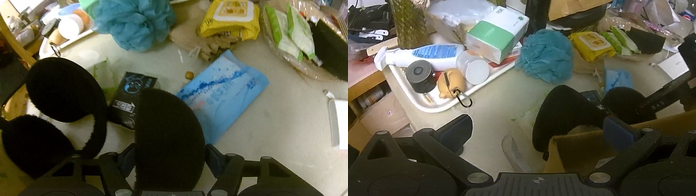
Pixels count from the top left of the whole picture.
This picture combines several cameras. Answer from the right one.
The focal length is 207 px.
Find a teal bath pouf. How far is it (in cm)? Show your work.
Location: (546, 56)
Opposite edges: (522, 46), (573, 64)
Span in pixels = √((573 - 522)² + (64 - 46)²) = 54 px
Actual span ≈ 11.7 cm
Distance from the camera = focal length · actual span / span in pixels = 207 · 11.7 / 54 = 44.8 cm
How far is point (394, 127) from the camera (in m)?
0.646
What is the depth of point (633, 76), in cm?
51.9
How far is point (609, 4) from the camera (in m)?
0.848
